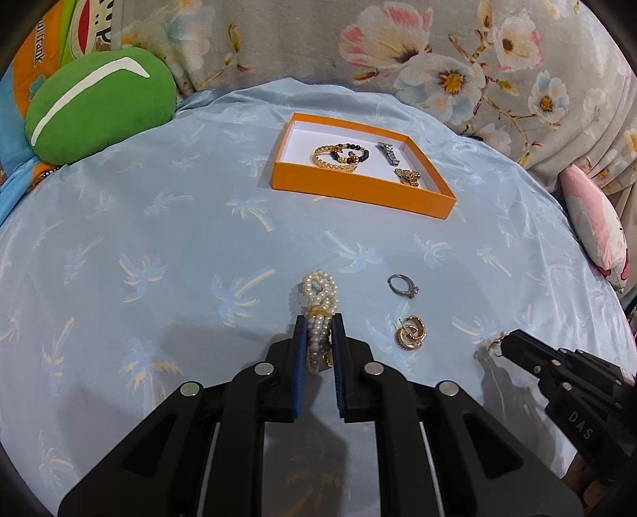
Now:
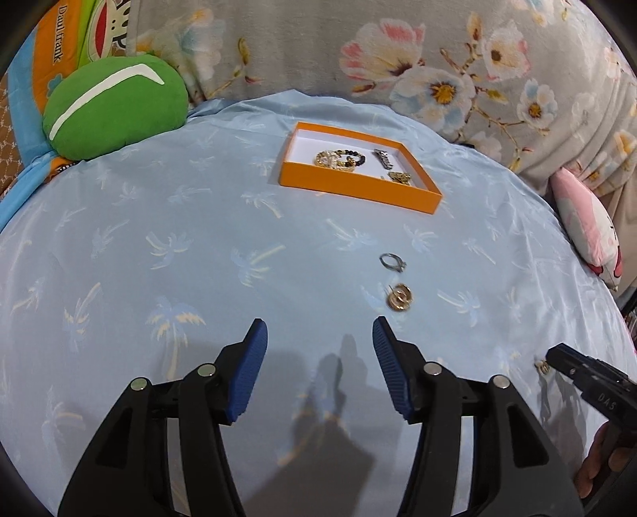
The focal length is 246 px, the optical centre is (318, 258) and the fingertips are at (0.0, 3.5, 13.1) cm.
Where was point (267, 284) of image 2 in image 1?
[253, 324]
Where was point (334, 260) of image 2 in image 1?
[334, 286]
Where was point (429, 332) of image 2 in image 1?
[443, 372]
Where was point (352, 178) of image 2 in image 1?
[354, 180]
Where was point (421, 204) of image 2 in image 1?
[433, 208]
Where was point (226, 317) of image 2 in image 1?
[205, 367]
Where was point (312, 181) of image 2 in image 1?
[308, 183]
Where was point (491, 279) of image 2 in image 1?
[507, 296]
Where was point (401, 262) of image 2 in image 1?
[412, 286]
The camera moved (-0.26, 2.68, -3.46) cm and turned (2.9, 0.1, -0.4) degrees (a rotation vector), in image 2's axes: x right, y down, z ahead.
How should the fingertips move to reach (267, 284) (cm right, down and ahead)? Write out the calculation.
Match in image 1: (253, 324)
Lens distortion: small
With the camera's turn undone = (253, 324) rotated by (-2.9, -0.1, 0.4) degrees = (251, 337)
Disparity in y = 337 - 284 = 53 px
Pixels from centre = 337 - 258 = 79 px
Depth = (focal length * move down - pixels from centre * move ahead) / disparity = (246 * 2.68 - 79 * (-3.46)) / 53 = (659.28 - (-273.34)) / 53 = 932.62 / 53 = 17.6 cm
Right of the camera = (x - centre x) * depth / focal length = (267 - 318) * 17.6 / 246 = -3.6 cm
Down from the camera = (y - centre y) * depth / focal length = (284 - 258) * 17.6 / 246 = 1.9 cm
From the fingertips = (right, down, depth) - fingertips = (-3.6, 1.9, 17.6) - (0.0, 3.5, 13.1) = (-3.6, -1.6, 4.5) cm
Between the fingers? no
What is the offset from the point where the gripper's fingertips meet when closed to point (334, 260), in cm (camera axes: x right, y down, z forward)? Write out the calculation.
Match in image 1: (334, 286)
Lens distortion: small
With the camera's turn undone = (334, 286) rotated by (-2.9, -0.1, 0.4) degrees = (333, 299)
Disparity in y = 299 - 260 = 39 px
Pixels from centre = 299 - 258 = 41 px
Depth = (focal length * move down - pixels from centre * move ahead) / disparity = (246 * 2.68 - 41 * (-3.46)) / 39 = (659.28 - (-141.86)) / 39 = 801.14 / 39 = 20.5 cm
Right of the camera = (x - centre x) * depth / focal length = (334 - 318) * 20.5 / 246 = 1.3 cm
Down from the camera = (y - centre y) * depth / focal length = (260 - 258) * 20.5 / 246 = 0.2 cm
From the fingertips = (right, down, depth) - fingertips = (1.3, 0.2, 20.5) - (0.0, 3.5, 13.1) = (1.3, -3.3, 7.4) cm
Between the fingers? no
